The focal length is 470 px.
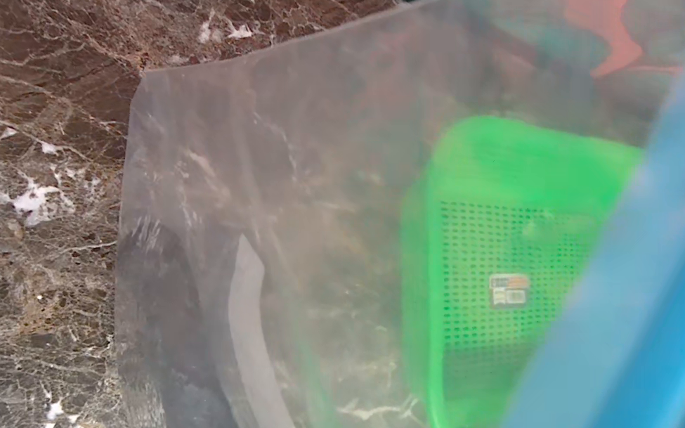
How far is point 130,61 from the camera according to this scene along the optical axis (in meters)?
0.374

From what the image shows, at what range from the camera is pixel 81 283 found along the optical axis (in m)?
0.337

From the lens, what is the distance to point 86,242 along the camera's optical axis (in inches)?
13.49

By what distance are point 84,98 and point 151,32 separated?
0.069m

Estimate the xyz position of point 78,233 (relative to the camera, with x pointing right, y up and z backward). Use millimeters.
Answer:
(-180, -15, -341)

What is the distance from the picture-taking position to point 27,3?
0.352m

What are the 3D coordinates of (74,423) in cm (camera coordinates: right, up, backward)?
(-18.1, -13.5, -32.1)

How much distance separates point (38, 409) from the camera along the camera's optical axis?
0.315 metres

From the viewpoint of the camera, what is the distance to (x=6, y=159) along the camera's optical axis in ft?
1.088

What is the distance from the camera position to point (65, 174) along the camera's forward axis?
1.130ft

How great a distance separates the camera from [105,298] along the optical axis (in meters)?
0.341

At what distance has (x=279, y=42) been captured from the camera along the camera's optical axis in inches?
16.85

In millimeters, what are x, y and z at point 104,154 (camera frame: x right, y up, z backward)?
(-167, 36, -356)

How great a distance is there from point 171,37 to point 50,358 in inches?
9.22
